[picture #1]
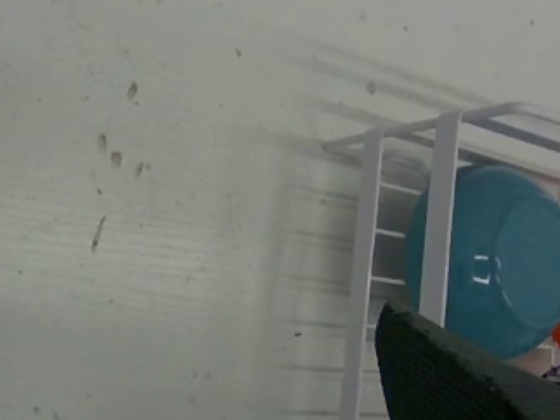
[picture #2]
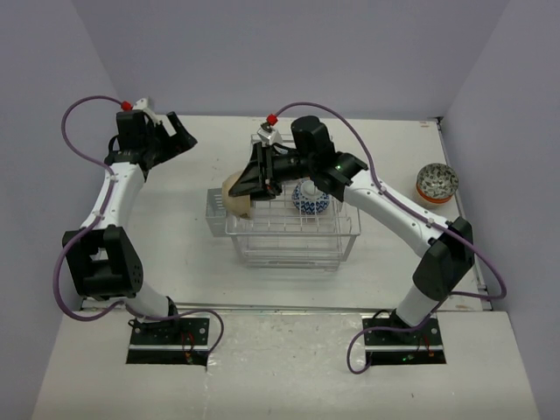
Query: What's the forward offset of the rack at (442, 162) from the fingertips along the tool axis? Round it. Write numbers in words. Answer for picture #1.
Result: Sixteen centimetres
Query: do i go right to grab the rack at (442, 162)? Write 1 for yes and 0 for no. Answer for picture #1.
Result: 1
